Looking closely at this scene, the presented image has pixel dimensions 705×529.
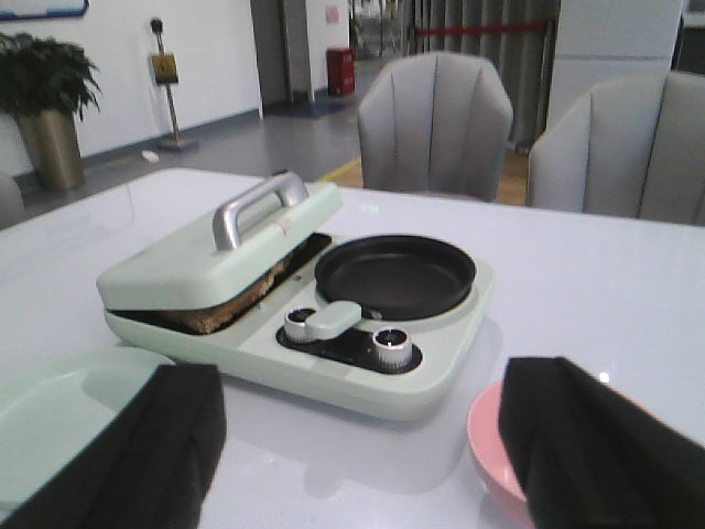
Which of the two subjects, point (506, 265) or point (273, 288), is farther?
point (506, 265)

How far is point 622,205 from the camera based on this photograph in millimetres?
1237

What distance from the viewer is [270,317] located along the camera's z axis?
50.9 cm

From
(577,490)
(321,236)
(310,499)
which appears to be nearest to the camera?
(577,490)

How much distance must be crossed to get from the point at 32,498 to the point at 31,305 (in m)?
0.703

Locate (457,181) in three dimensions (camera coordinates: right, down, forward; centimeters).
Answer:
(36.0, -23.5, 180.8)

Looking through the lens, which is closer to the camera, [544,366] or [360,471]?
[544,366]

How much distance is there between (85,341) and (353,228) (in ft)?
1.344

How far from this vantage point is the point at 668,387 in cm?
49.2

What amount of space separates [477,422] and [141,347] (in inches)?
13.11

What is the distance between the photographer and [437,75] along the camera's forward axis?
1760 millimetres

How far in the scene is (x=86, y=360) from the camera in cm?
53.6

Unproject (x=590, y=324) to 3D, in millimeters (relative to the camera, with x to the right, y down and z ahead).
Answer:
(258, 78, 583)

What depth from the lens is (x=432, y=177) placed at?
1.848 metres

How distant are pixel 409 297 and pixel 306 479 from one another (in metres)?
0.200

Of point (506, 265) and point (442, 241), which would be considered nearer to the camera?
point (442, 241)

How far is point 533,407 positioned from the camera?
86mm

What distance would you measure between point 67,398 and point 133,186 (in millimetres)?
666

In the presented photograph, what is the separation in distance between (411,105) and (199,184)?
914 mm

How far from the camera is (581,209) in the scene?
125.5 cm

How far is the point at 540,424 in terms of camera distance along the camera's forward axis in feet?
0.273

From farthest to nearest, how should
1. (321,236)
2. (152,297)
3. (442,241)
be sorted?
(321,236)
(442,241)
(152,297)

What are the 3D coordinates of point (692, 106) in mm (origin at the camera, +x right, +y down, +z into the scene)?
(714, -303, 1139)
